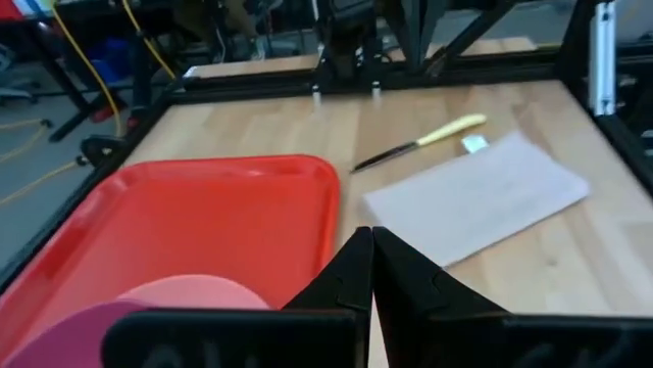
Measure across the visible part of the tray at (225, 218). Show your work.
True size: about 37.2 cm
Opposite edges: (22, 271), (337, 211)
Size in the image = sqrt((337 - 22)^2 + (271 - 211)^2) = 321 px
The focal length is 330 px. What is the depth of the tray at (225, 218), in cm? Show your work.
Distance = focal length * true size / size in the image = 330 * 37.2 / 321 = 38.2 cm
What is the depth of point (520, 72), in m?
0.552
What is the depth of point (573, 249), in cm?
32.6
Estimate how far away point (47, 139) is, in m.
2.431
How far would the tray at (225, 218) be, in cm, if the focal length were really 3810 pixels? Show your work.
Distance = focal length * true size / size in the image = 3810 * 37.2 / 321 = 441.5 cm
